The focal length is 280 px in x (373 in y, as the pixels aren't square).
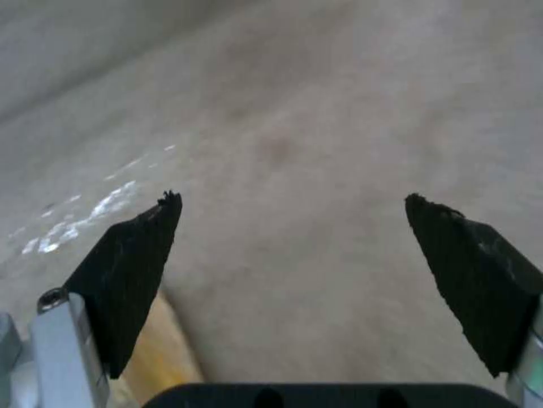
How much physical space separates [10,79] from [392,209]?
0.55 meters

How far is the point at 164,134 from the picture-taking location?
1.174ft

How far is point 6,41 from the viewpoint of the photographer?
0.43 metres

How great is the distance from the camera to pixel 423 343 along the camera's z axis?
0.26m

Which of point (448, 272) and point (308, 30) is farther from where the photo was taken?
point (308, 30)

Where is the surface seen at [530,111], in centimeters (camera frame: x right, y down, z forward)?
(32.8, -8.9, 34.7)

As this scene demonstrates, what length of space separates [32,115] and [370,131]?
1.500 ft

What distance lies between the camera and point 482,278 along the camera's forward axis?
82mm

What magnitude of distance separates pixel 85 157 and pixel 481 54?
54.8cm

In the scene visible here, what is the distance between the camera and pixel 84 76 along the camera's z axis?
40.0cm

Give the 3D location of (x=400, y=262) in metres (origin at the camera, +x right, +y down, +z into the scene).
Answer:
(0.135, 0.044, 0.288)

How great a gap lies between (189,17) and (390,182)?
0.36 meters

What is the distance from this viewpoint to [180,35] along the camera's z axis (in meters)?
0.42

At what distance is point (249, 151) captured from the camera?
1.127 ft

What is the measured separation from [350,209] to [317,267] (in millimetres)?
65

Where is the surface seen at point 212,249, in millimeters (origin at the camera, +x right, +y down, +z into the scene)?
(-64, 36, 301)

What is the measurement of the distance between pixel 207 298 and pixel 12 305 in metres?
0.21

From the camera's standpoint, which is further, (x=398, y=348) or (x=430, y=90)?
(x=430, y=90)

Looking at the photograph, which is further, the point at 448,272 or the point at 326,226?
the point at 326,226

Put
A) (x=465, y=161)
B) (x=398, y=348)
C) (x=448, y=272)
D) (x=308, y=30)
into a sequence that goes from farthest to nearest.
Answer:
(x=308, y=30) → (x=465, y=161) → (x=398, y=348) → (x=448, y=272)

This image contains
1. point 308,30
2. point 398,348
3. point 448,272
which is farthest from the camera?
point 308,30

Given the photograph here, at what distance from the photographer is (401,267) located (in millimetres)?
286

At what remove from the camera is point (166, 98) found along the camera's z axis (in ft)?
1.25
